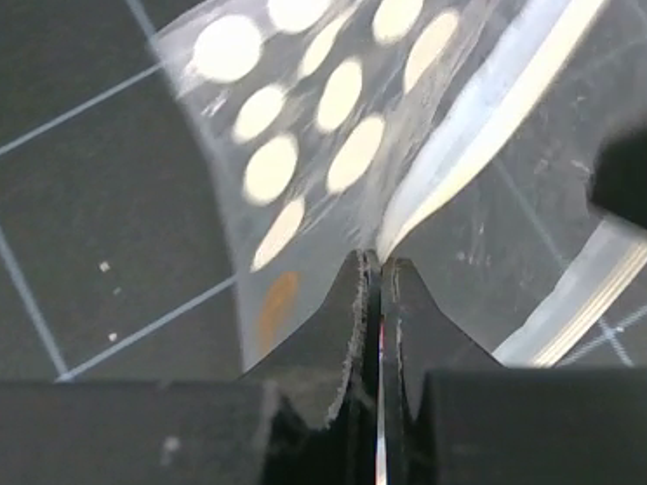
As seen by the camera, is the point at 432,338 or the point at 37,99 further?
the point at 37,99

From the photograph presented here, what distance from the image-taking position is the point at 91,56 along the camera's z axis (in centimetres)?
33.3

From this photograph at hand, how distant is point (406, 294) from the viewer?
11.7 centimetres

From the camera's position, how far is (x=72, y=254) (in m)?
0.319

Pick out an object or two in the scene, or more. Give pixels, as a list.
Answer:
- zipper (534, 82)

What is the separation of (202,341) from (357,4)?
176 millimetres

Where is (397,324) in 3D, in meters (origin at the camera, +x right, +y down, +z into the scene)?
(0.011, 0.012, 0.103)

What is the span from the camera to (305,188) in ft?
1.040

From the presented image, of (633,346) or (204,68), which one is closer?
(633,346)

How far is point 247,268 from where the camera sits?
1.023ft

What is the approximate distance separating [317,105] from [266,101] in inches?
0.94

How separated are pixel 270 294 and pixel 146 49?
0.435ft

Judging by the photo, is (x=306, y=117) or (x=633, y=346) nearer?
(x=633, y=346)

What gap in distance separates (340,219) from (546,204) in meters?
0.096

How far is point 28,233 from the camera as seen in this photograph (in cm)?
32.2

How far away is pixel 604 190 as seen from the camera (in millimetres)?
96

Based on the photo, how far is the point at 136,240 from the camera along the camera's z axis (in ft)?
1.042

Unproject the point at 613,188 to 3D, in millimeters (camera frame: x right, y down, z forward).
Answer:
(42, -8, 95)
